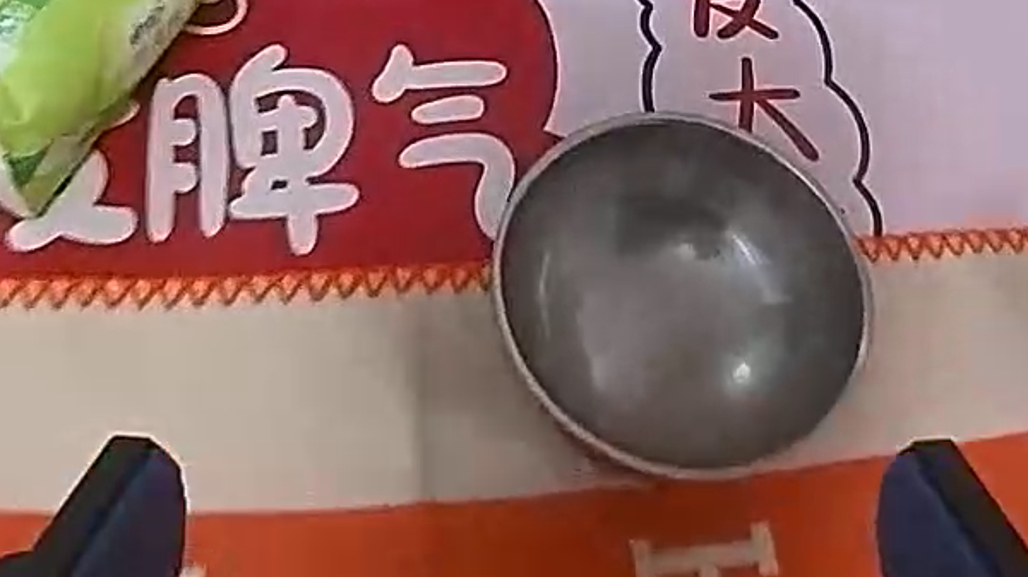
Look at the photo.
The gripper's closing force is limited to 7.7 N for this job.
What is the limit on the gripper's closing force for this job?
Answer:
The gripper's closing force is limited to 7.7 N.
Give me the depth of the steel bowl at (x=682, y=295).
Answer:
approx. 0.314m
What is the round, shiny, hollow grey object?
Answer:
A metal bowl
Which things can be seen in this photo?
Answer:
A metal bowl, a green package, two dark gripper fingers and a colourful printed cloth with Chinese characters are in view.
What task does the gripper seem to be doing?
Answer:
Possibly reaching for a bowl
